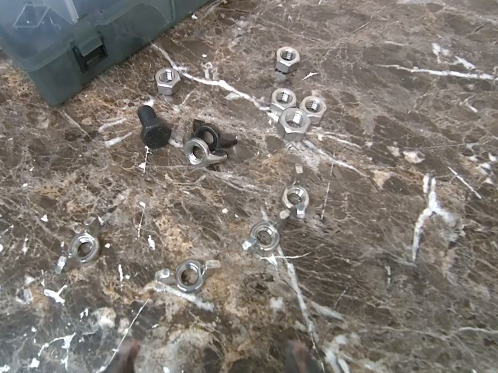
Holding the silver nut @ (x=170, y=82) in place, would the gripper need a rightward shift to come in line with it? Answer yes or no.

no

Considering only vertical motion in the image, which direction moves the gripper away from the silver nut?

down

